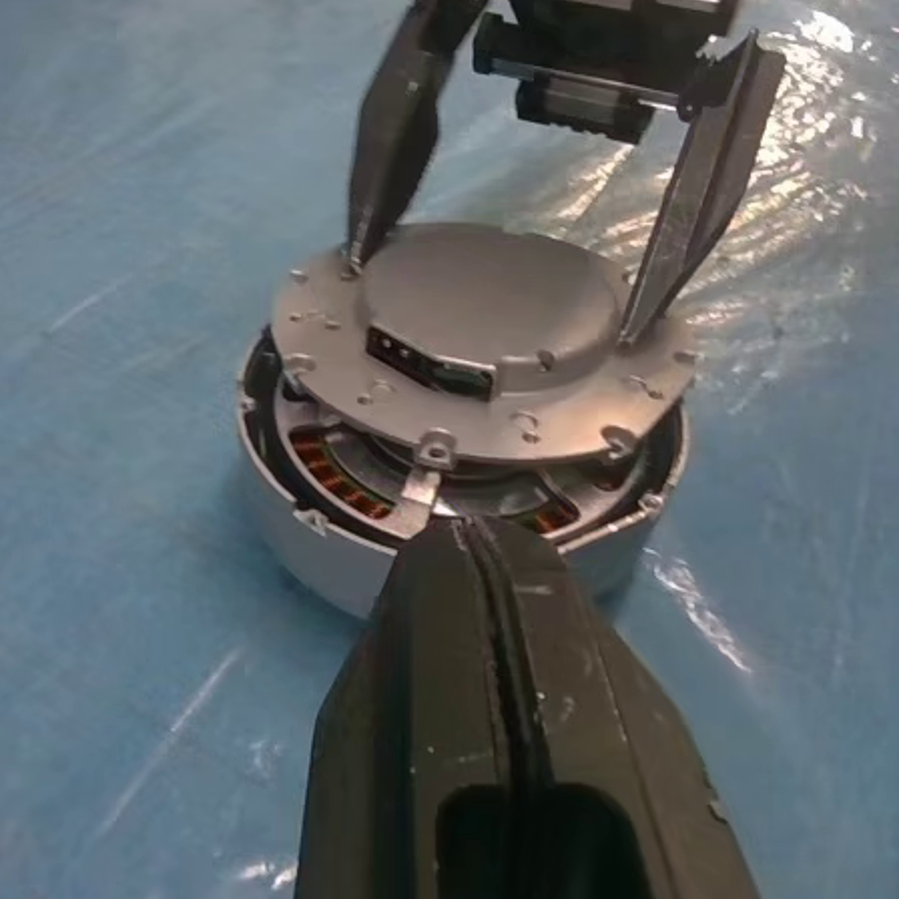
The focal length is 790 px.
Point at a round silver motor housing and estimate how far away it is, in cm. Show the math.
Position in the image: (456, 378)
Opposite edges: (242, 433), (678, 396)
Size in the image = √((678 − 242)² + (433 − 396)²) = 438 px
True size ≈ 8.5 cm
Depth = focal length × true size ÷ size in the image = 790 × 8.5 ÷ 438 = 15.3 cm
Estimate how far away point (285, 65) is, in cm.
35.9
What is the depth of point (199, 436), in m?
0.20
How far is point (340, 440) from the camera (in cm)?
15.3
